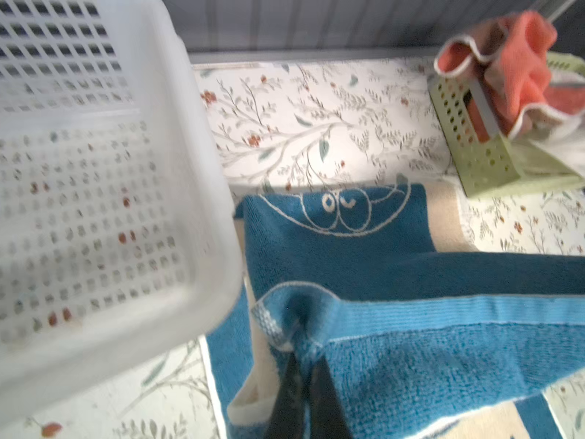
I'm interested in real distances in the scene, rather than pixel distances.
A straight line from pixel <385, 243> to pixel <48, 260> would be 32.8 cm long.
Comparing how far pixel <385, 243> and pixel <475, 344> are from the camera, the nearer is pixel <475, 344>.
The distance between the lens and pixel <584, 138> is 29.3 cm.
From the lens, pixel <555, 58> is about 39.1 cm away.
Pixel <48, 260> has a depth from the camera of 22.2 cm.
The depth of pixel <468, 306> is 12.8 cm.
